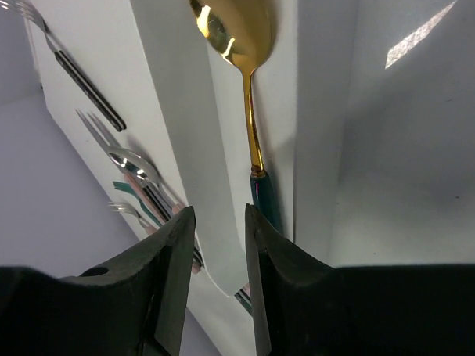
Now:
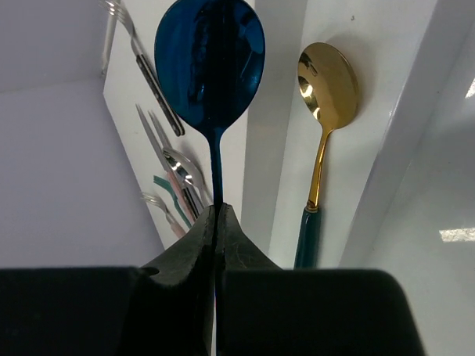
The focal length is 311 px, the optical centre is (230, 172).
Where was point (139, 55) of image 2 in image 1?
[58, 52]
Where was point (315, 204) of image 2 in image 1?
[261, 167]
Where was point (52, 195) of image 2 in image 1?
[15, 227]
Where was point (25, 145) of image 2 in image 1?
out of view
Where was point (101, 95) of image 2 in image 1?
[46, 111]
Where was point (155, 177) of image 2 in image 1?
[114, 182]
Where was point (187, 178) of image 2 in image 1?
[139, 174]
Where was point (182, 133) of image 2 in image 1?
[123, 127]
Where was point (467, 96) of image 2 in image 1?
out of view
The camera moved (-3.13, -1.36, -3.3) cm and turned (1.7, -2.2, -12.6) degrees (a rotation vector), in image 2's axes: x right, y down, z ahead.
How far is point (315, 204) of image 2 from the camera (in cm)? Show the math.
In image 1: (261, 167)
Lens distortion: small
Corrected for the turn = (261, 167) rotated by (-1.7, 2.2, 12.6) degrees = (272, 184)
Shift in x = 272 − 315 = -43 px
Pixels from centre = 272 − 230 = 42 px
Depth = (focal length × move right − pixels from centre × move ahead) ÷ shift = (311 × (-3.13) − 42 × (-3.3)) ÷ (-43) = (-973.43 − (-138.6)) ÷ (-43) = -834.83 ÷ (-43) = 19.4 cm
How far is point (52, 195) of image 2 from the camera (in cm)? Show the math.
In image 1: (15, 227)
Lens distortion: small
Corrected for the turn = (15, 227) rotated by (-1.7, 2.2, 12.6) degrees = (24, 189)
Shift in x = 24 − 52 = -28 px
Pixels from centre = 24 − 230 = -206 px
Depth = (focal length × move right − pixels from centre × move ahead) ÷ shift = (311 × (-3.13) − (-206) × (-3.3)) ÷ (-28) = (-973.43 − 679.8) ÷ (-28) = -1653.23 ÷ (-28) = 59.0 cm
